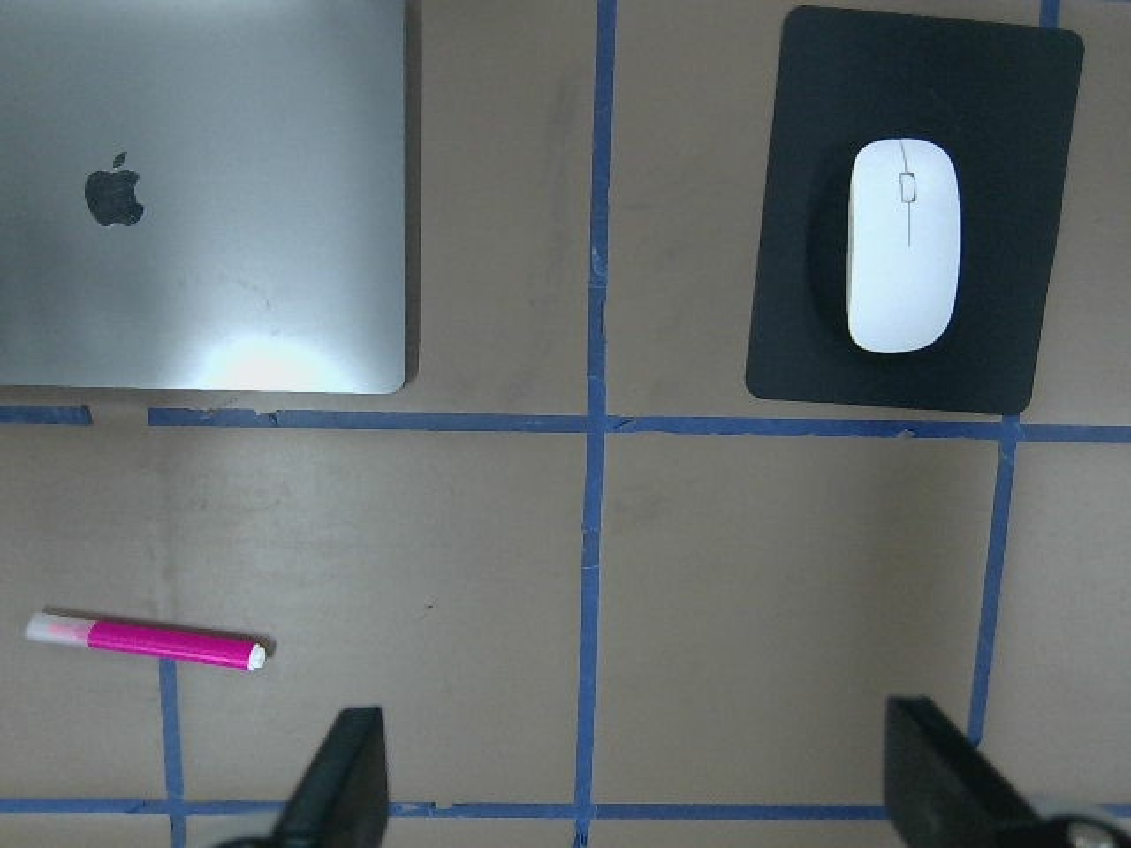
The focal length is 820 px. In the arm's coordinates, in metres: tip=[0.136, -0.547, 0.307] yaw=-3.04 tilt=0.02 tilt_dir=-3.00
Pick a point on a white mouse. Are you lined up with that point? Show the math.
White mouse: pixel (905, 225)
Going straight down, the gripper lands at: (584, 475)
Gap right in the picture ≈ 0.167 m
Gap up in the picture ≈ 0.134 m
Picture right, in the arm's axes = (cos(yaw), sin(yaw)) = (cos(-3.04), sin(-3.04)) = (-0.995, -0.101)
Picture up, in the arm's axes = (-sin(yaw), cos(yaw)) = (0.101, -0.995)
Move = gap right × picture right + gap up × picture up = 0.167 × (-0.995, -0.101) + 0.134 × (0.101, -0.995) = (-0.153, -0.150) m
Goal = tip + move = (0.136, -0.547) + (-0.153, -0.150) = (-0.017, -0.697) m
Length of the move = √((-0.153)² + (-0.150)²) = 0.214 m
Lined up (within 0.02 m)? 0.214 ≥ 0.02, so no
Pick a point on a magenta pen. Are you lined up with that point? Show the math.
Magenta pen: pixel (119, 636)
Going straight down, the gripper lands at: (584, 475)
Gap right in the picture ≈ -0.267 m
Gap up in the picture ≈ -0.086 m
Picture right, in the arm's axes = (cos(yaw), sin(yaw)) = (cos(-3.04), sin(-3.04)) = (-0.995, -0.101)
Picture up, in the arm's axes = (-sin(yaw), cos(yaw)) = (0.101, -0.995)
Move = gap right × picture right + gap up × picture up = -0.267 × (-0.995, -0.101) + (-0.086) × (0.101, -0.995) = (0.257, 0.113) m
Goal = tip + move = (0.136, -0.547) + (0.257, 0.113) = (0.393, -0.434) m
Length of the move = √(0.257² + 0.113²) = 0.281 m
Lined up (within 0.02 m)? 0.281 ≥ 0.02, so no
